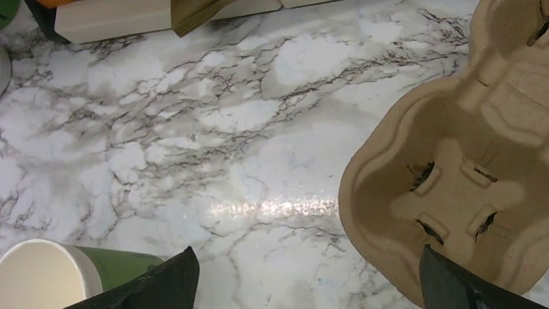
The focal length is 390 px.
- Under 20 centimetres from my fingertips to the brown cardboard cup carrier at (473, 171)? (yes/no)
= Yes
- Along the approach axis only, how far from the fingertips to the paper cup at (47, 276)? I need it in centimeters.
= 5.8
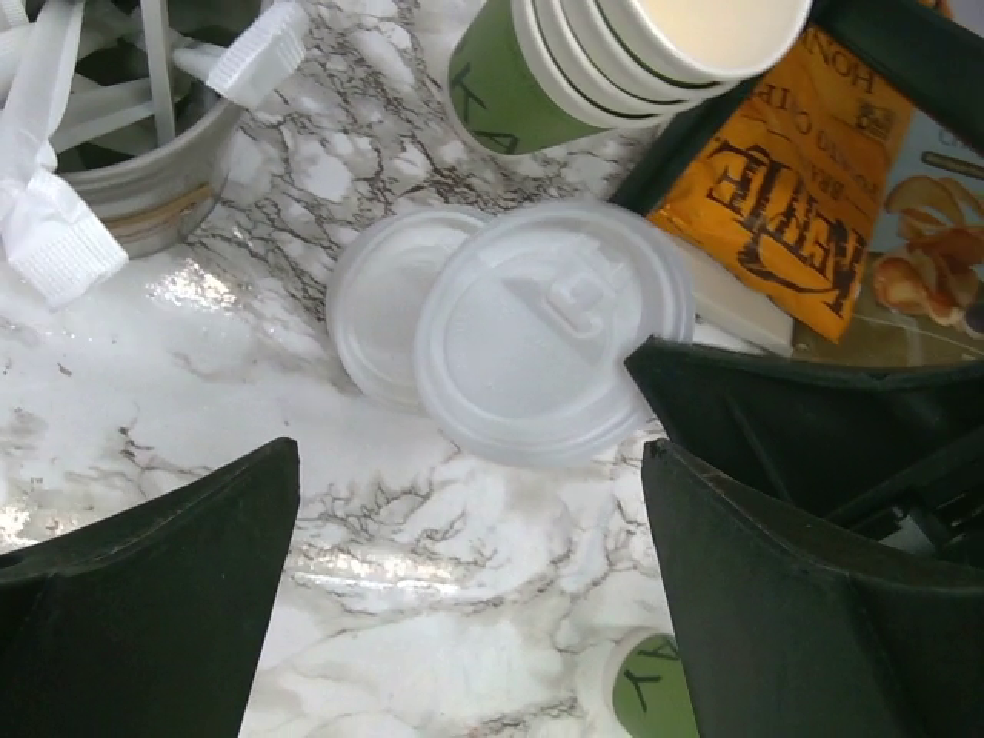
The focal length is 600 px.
- Under 12 centimetres from my fingertips to the white lid at (534, 315)? (yes/no)
= Yes
- Along the approach axis only, how far from the fingertips to the paper cup at (695, 45)? I need it in centimeters.
= 11.5
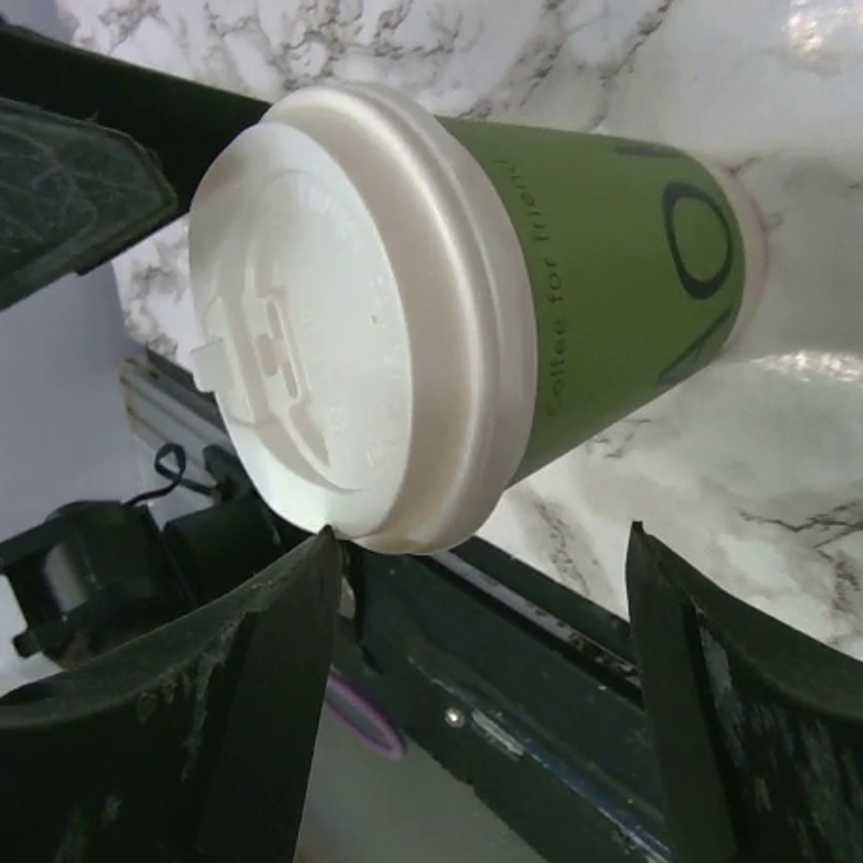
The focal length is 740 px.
- Under 2.1 centimetres from my fingertips to the white lid? (yes/no)
= No
- Along the approach axis only, how far from the fingertips to the cup? I need it in centimeters.
= 0.9
